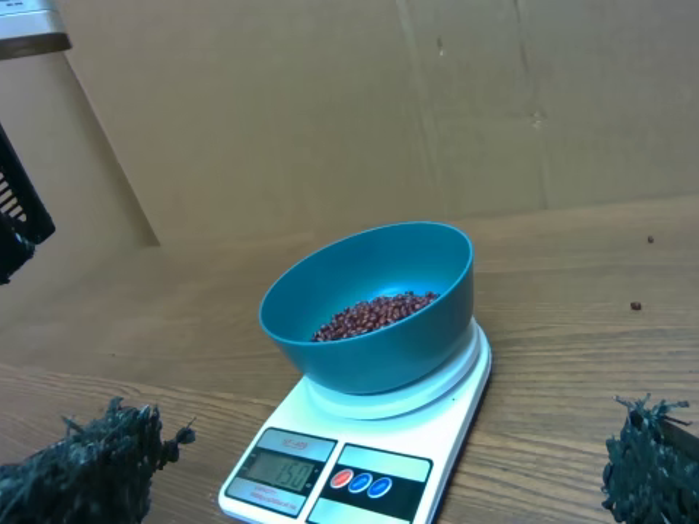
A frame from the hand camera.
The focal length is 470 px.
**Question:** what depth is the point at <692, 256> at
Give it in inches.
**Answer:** 16

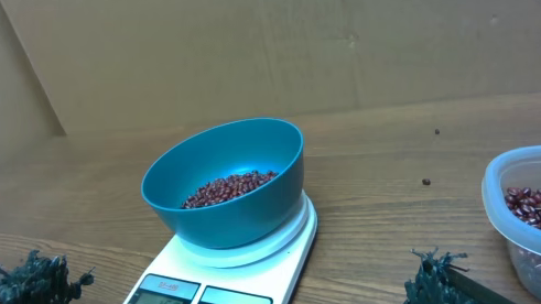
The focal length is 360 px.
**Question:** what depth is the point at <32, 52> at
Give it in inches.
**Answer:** 33

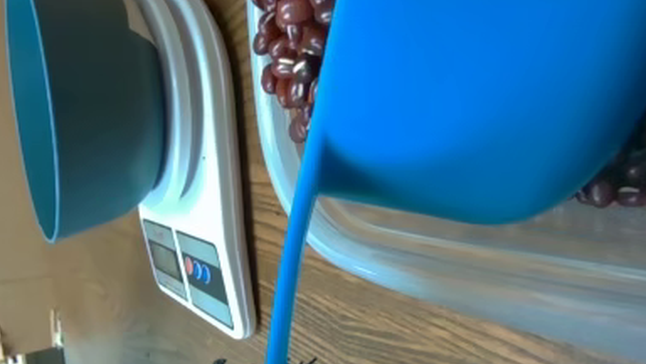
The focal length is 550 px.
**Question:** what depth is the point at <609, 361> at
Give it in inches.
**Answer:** 6

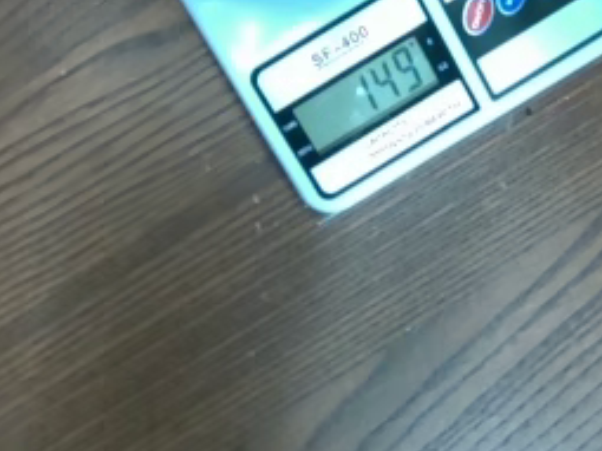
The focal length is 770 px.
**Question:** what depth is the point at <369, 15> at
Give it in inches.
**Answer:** 11

